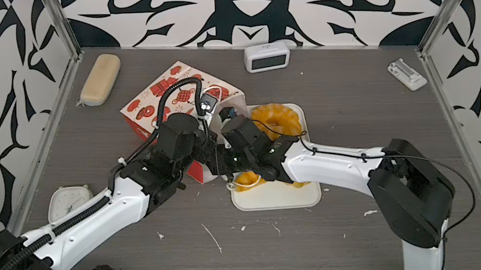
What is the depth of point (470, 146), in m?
1.057
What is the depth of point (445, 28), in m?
1.170
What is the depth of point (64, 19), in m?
1.170
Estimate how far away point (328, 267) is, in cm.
80.6
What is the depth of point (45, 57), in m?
1.089
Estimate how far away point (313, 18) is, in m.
1.189
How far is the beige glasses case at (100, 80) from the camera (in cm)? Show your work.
Physical span ≈ 18.8 cm
Edge pixels: (87, 106), (114, 53)
Span in the image = sqrt((114 - 87)^2 + (106 - 53)^2) = 59 px
Focal length ≈ 370 px
Distance from the camera = focal length * physical span / span in the image = 370 * 18.8 / 59 = 117.9 cm
